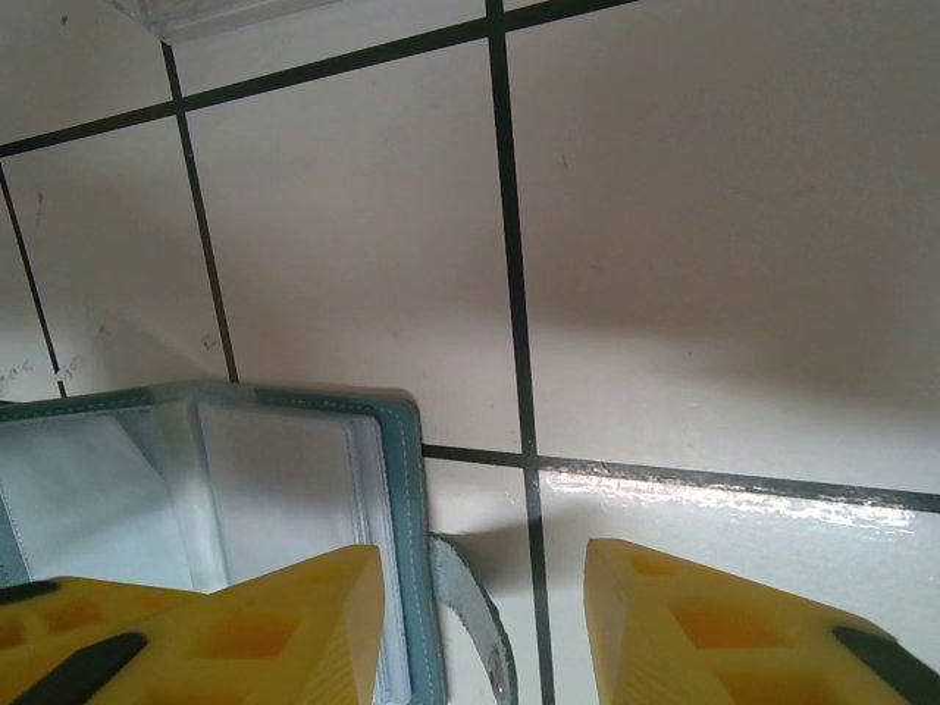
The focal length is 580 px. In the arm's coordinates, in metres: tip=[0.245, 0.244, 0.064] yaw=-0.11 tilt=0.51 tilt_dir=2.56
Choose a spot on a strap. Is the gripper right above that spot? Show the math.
Strap: at (458, 588)
Where the gripper would land: (580, 452)
Error right in the image ≈ -0.032 m
Error up in the image ≈ -0.045 m
Image right, in the arm's axes = (cos(yaw), sin(yaw)) = (cos(-0.11), sin(-0.11)) = (0.994, -0.110)
Image up, in the arm's axes = (-sin(yaw), cos(yaw)) = (0.110, 0.994)
Move = error right × image right + error up × image up = -0.032 × (0.994, -0.110) + (-0.045) × (0.110, 0.994) = (-0.037, -0.041) m
Goal = tip + move = (0.245, 0.244) + (-0.037, -0.041) = (0.208, 0.203) m
Length of the move = √((-0.037)² + (-0.041)²) = 0.055 m
Lined up (within 0.02 m)? 0.055 ≥ 0.02, so no
